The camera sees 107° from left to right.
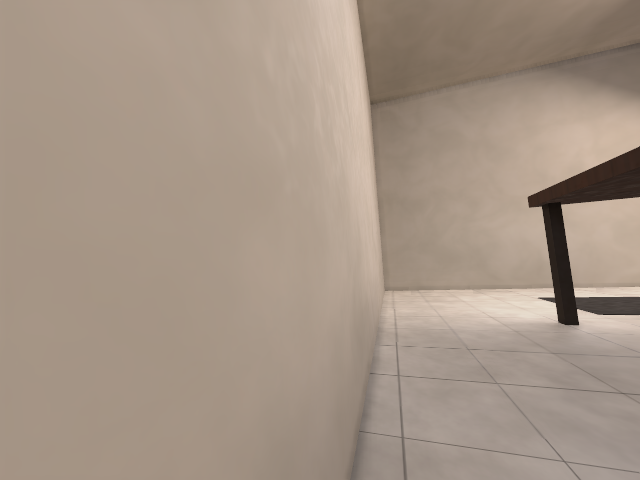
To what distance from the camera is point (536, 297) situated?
2106mm

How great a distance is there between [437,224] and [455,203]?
0.326 metres

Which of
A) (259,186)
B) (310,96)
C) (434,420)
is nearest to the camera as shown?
(259,186)

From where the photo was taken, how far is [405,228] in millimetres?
3045

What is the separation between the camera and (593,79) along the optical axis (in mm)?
2603

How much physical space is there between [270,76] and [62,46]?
196 millimetres

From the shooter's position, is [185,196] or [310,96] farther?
[310,96]

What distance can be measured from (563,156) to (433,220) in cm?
149.0

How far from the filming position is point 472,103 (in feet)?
9.614

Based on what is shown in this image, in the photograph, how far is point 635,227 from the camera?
2.413 m

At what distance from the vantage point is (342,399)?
43.7 centimetres

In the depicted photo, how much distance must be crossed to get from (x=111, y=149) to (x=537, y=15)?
11.665 ft

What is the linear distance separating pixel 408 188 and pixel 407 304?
1.618 meters

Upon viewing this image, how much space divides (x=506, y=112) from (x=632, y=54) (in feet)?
4.054

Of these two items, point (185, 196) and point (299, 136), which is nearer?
point (185, 196)

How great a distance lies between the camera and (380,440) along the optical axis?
54.2 cm

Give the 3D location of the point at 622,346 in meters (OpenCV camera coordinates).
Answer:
(1.252, 0.441, 0.981)

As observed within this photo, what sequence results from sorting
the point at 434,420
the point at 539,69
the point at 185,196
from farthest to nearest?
the point at 539,69
the point at 434,420
the point at 185,196

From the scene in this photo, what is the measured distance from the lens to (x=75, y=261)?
0.271ft

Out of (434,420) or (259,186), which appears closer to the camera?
(259,186)

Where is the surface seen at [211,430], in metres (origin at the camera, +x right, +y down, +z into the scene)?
(-0.062, 0.108, 0.135)

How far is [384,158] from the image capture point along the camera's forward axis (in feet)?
10.458

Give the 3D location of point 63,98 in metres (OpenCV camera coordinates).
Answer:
(-0.090, -0.049, 0.083)
